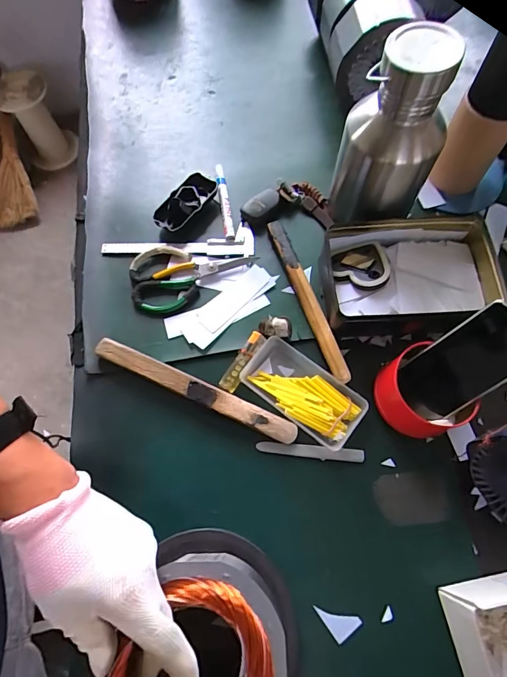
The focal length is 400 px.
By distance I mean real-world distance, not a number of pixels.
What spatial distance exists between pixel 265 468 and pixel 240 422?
6.4 cm

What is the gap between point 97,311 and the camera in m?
0.570

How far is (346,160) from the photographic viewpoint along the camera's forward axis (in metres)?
0.547

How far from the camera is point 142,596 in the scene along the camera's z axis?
0.275 m

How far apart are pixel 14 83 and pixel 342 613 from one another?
5.966 feet

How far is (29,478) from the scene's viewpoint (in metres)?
0.280

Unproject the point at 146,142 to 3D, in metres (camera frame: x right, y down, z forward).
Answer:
(-0.187, -0.344, 0.696)

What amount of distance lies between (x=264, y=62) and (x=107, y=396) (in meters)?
0.704

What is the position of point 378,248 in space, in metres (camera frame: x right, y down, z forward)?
(0.180, -0.129, 0.572)

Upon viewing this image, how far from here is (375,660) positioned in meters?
0.415

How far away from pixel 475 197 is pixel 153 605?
70.5 centimetres

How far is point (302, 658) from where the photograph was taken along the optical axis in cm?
41.9

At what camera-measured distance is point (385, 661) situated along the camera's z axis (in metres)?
0.415

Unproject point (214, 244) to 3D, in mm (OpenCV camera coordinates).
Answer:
(-60, -143, 605)

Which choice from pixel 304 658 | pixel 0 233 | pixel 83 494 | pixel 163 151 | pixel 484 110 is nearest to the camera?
pixel 83 494

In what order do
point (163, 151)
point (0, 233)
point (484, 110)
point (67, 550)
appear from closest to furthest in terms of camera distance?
point (67, 550) → point (484, 110) → point (163, 151) → point (0, 233)

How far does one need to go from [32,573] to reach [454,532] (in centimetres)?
43.3

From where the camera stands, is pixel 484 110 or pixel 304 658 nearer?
pixel 304 658

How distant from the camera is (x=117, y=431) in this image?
51.8 cm

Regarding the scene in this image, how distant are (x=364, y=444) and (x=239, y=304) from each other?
251 millimetres

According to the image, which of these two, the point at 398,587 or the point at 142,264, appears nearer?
the point at 398,587

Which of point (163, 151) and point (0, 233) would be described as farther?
point (0, 233)

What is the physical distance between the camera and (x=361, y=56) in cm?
62.2
